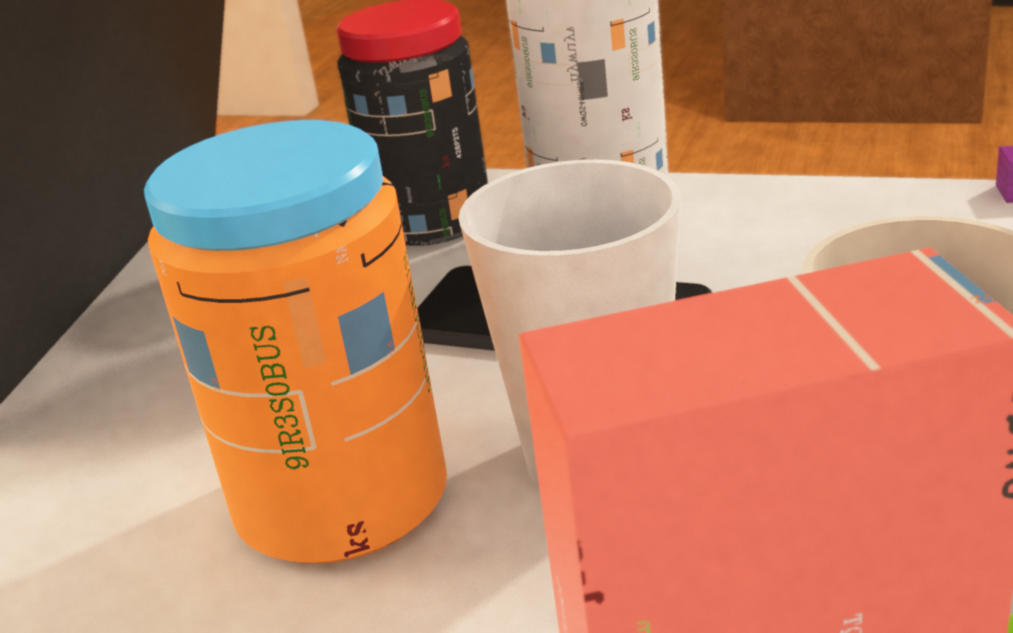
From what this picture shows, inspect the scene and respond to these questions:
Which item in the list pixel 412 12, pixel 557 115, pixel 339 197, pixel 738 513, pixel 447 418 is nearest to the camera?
pixel 738 513

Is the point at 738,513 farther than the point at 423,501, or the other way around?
the point at 423,501

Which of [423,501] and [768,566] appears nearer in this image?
[768,566]

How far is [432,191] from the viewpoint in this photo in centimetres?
65.2

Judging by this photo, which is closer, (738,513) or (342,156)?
(738,513)

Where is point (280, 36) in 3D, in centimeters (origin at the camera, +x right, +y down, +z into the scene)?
(-58.6, -72.6, 307.7)

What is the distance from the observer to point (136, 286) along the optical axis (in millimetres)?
674

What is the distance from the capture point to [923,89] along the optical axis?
2.591 metres

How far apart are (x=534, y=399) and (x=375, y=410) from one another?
18.9 centimetres

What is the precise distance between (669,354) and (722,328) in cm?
1.3

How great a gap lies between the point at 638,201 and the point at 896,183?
0.911 feet

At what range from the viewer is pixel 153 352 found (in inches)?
23.79

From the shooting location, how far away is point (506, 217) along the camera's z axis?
45.7 centimetres

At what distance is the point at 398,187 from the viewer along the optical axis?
651mm

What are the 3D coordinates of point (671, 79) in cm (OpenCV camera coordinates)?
(42.9, -61.6, 308.1)

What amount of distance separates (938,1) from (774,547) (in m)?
2.518

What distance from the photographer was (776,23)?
262.2 centimetres

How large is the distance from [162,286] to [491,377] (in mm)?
182

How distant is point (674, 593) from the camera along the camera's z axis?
0.227 metres

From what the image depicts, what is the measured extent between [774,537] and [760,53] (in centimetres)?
257.7

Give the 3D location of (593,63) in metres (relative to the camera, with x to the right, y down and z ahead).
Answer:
(0.042, -0.123, 0.578)

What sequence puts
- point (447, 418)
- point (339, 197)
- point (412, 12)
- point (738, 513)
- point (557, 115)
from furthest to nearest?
1. point (412, 12)
2. point (557, 115)
3. point (447, 418)
4. point (339, 197)
5. point (738, 513)

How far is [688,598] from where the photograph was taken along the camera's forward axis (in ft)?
0.749
